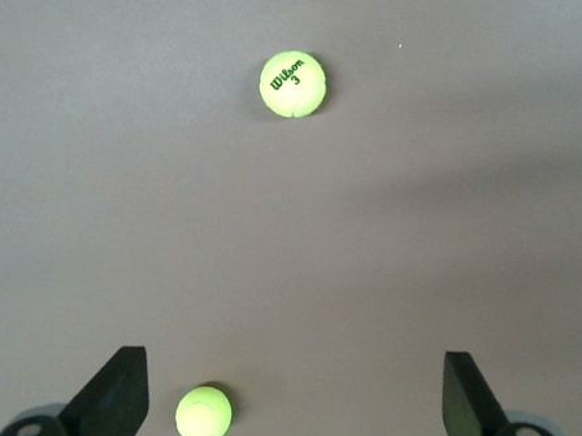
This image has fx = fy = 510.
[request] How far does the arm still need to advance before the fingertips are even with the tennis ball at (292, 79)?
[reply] 35.1 centimetres along the approach axis.
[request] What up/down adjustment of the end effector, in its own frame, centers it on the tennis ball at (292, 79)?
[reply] Move 14.2 centimetres up.
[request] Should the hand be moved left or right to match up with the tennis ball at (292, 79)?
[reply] left
